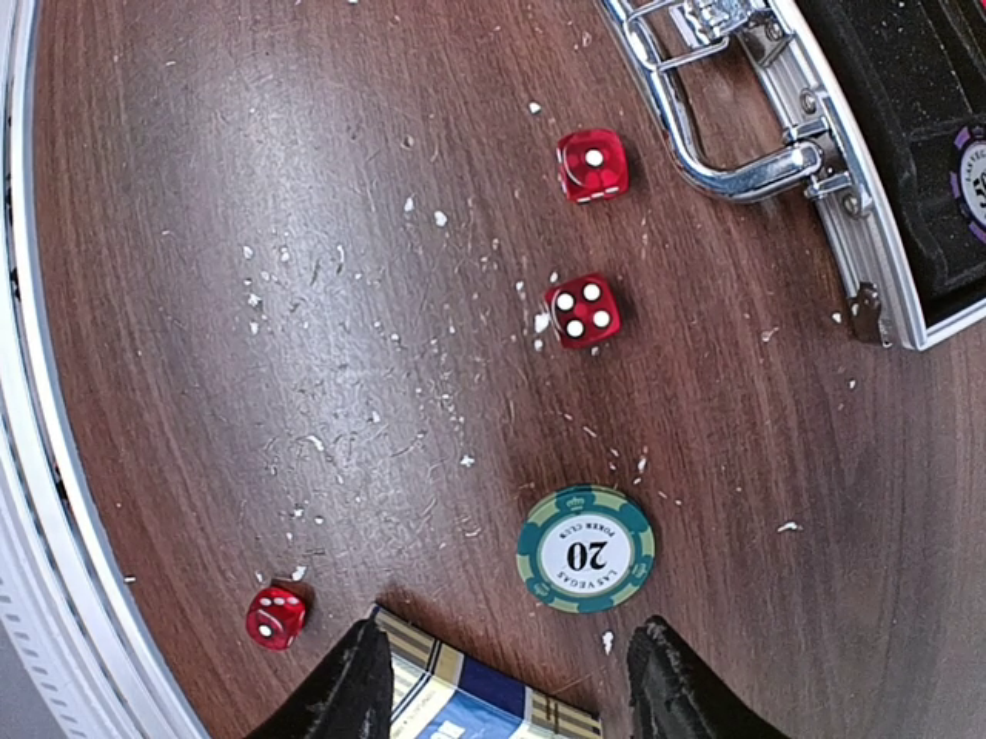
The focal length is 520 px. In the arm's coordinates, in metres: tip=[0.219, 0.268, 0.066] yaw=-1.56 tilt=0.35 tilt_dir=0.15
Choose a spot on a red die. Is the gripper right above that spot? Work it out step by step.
Red die: at (593, 170)
Going straight down, the gripper lands at: (517, 547)
Gap right in the image ≈ 0.021 m
Gap up in the image ≈ 0.100 m
Image right, in the arm's axes = (cos(yaw), sin(yaw)) = (cos(-1.56), sin(-1.56)) = (0.011, -1.000)
Image up, in the arm's axes = (-sin(yaw), cos(yaw)) = (1.000, 0.011)
Move = gap right × image right + gap up × image up = 0.021 × (0.011, -1.000) + 0.100 × (1.000, 0.011) = (0.100, -0.020) m
New position = tip + move = (0.219, 0.268) + (0.100, -0.020) = (0.319, 0.248) m
Distance to move = √(0.100² + (-0.020)²) = 0.102 m
Lined up (within 0.02 m)? 0.102 ≥ 0.02, so no
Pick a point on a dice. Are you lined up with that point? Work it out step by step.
Dice: at (275, 615)
Going straight down, the gripper lands at: (517, 547)
Gap right in the image ≈ -0.076 m
Gap up in the image ≈ -0.027 m
Image right, in the arm's axes = (cos(yaw), sin(yaw)) = (cos(-1.56), sin(-1.56)) = (0.011, -1.000)
Image up, in the arm's axes = (-sin(yaw), cos(yaw)) = (1.000, 0.011)
Move = gap right × image right + gap up × image up = -0.076 × (0.011, -1.000) + (-0.027) × (1.000, 0.011) = (-0.028, 0.076) m
New position = tip + move = (0.219, 0.268) + (-0.028, 0.076) = (0.191, 0.344) m
Distance to move = √((-0.028)² + 0.076²) = 0.081 m
Lined up (within 0.02 m)? 0.081 ≥ 0.02, so no
